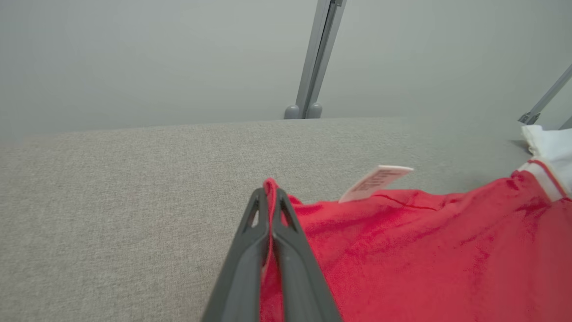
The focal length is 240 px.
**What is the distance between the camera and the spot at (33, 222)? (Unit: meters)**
I'd estimate 0.168 m.

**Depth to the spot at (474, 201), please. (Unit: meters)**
0.222 m, roughly.

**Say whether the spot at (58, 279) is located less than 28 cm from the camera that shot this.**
yes

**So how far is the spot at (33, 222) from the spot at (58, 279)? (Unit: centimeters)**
That's roughly 6.1 cm.

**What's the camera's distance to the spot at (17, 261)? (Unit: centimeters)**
It's about 14.5 cm away.

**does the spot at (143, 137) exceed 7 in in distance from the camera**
yes

